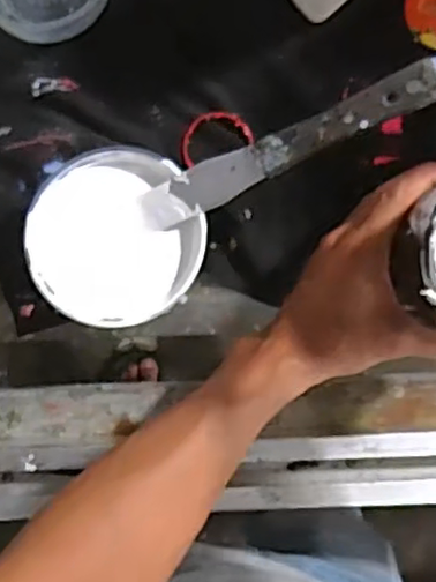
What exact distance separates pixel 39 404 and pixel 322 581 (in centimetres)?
25.8

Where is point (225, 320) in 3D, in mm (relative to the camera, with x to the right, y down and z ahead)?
(5, 21, 563)

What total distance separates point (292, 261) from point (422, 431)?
0.156m

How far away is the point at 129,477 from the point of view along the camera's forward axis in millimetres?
415

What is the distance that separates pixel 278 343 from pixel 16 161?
0.755 ft

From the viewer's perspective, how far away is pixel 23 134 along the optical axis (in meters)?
0.542

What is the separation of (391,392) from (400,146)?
0.179 m

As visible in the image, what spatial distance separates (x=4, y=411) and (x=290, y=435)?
0.208m

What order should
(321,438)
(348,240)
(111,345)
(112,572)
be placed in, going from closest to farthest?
1. (112,572)
2. (348,240)
3. (321,438)
4. (111,345)

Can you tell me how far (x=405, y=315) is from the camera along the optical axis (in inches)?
19.18

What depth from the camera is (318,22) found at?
1.796 feet

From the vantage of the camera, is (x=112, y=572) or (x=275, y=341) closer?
(x=112, y=572)

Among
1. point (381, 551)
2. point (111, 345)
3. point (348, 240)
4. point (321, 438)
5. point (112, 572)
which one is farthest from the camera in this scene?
point (111, 345)

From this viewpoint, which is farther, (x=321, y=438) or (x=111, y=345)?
(x=111, y=345)

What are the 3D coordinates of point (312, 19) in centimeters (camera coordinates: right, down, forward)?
(6.6, -19.3, 54.6)

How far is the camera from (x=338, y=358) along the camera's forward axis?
0.485 metres

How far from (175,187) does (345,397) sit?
7.91 inches

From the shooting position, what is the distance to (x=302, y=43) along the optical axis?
0.549 meters

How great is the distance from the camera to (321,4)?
0.518 metres

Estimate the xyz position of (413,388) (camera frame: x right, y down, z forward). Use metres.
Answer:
(0.142, 0.071, 0.572)

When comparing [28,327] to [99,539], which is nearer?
[99,539]

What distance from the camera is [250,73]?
0.551 metres

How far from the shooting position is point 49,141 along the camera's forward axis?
1.753 ft
